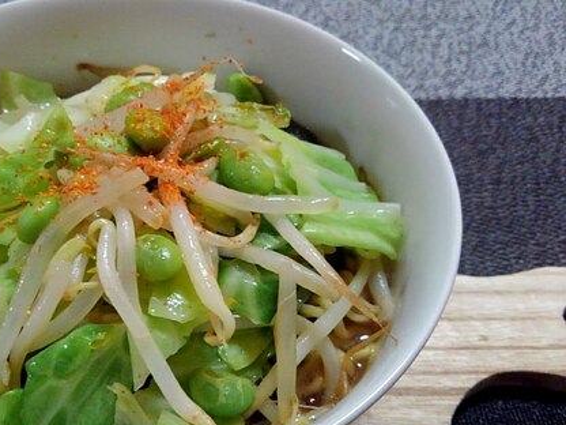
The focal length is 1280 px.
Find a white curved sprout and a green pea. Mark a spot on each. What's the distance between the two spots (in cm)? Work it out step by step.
White curved sprout: pixel (148, 339), depth ≈ 25.3 cm
Green pea: pixel (222, 392), depth ≈ 25.8 cm
Difference in the image plane ≈ 1.8 cm
Depth difference = 25.8 - 25.3 = 0.5 cm
Straight-line distance = √(difference in the image plane² + depth difference²) = √(1.8² + 0.5²) = 1.9 cm
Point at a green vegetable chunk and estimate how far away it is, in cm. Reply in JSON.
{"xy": [71, 394], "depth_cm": 25.8}
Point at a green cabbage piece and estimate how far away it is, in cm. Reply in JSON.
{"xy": [348, 191], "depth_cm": 30.0}
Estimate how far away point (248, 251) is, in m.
0.270
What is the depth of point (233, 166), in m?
0.276
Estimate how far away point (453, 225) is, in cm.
27.1
